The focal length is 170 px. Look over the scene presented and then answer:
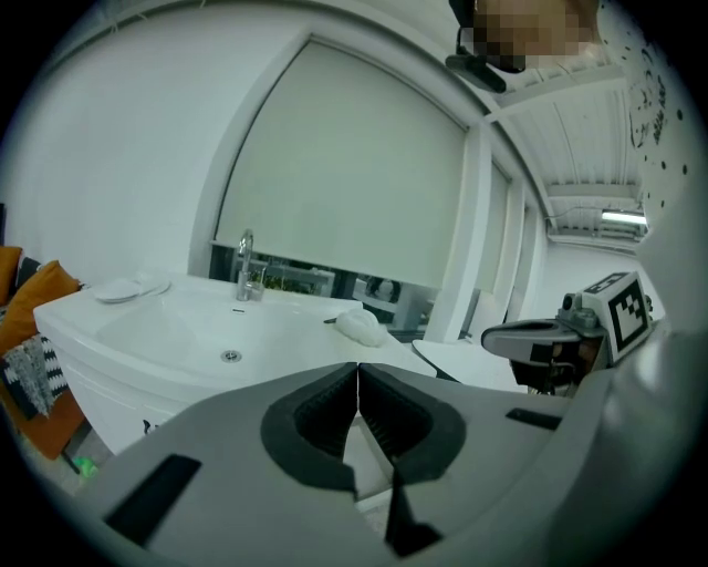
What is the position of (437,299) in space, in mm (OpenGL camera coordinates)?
(705, -150, -1341)

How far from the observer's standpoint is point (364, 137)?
82.9cm

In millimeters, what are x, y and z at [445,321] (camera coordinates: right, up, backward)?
(736, -326, -1251)

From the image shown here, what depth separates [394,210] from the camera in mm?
1004

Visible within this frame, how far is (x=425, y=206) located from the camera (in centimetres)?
109.0

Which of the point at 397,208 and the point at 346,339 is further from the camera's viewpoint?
the point at 397,208

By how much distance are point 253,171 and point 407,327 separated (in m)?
1.788

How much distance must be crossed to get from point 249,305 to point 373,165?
0.997 meters

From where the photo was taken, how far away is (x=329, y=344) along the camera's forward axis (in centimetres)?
45.8

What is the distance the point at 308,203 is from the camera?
80.7 centimetres

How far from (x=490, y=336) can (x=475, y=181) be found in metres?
1.579

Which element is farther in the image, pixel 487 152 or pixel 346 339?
pixel 487 152

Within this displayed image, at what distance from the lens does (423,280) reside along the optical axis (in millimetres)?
1215

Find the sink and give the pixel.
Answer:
(165, 332)

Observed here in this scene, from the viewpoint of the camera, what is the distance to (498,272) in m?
1.708

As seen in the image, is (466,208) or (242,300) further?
(466,208)

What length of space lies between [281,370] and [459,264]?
54.58 inches

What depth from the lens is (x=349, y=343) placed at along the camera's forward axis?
1.607ft
